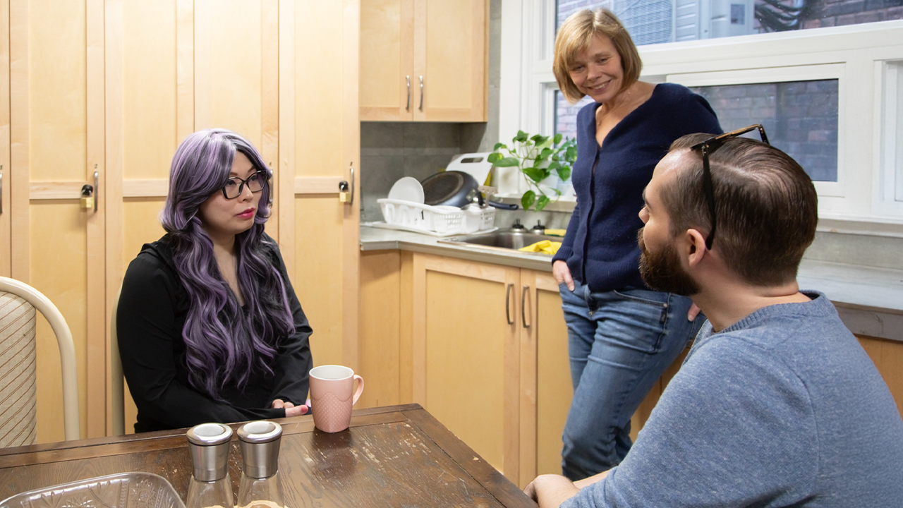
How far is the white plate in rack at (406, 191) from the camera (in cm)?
330.5
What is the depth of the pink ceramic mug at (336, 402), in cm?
120.9
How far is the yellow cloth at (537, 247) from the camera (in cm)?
265.2
